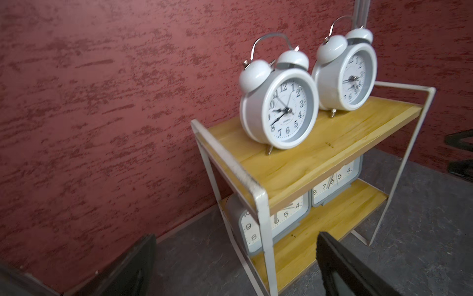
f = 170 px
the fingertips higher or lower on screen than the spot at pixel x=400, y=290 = higher
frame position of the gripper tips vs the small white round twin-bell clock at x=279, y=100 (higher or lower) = lower
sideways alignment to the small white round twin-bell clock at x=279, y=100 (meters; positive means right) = 0.049
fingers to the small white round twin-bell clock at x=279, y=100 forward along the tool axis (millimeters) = 121
